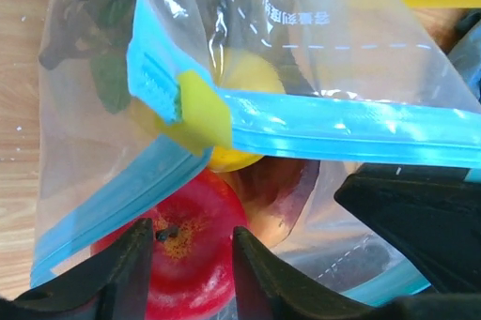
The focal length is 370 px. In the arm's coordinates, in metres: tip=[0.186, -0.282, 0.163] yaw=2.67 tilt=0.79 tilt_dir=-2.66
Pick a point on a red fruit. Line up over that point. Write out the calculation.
Red fruit: pixel (192, 286)
Spot straight below the gripper: (190, 232)
Offset right in the image ≈ -0.003 m
Offset up in the image ≈ -0.020 m
Image right, in the arm's axes = (cos(yaw), sin(yaw)) = (cos(2.67), sin(2.67)) = (-0.891, 0.454)
Image up, in the arm's axes = (-sin(yaw), cos(yaw)) = (-0.454, -0.891)
Move = offset right × image right + offset up × image up = -0.003 × (-0.891, 0.454) + (-0.020) × (-0.454, -0.891) = (0.012, 0.016) m
New position = tip + move = (0.186, -0.282) + (0.012, 0.016) = (0.198, -0.266) m
Distance to move = √(0.012² + 0.016²) = 0.02000 m
Lined up before the move (within 0.02 m)? 0.02000 ≥ 0.02, so no
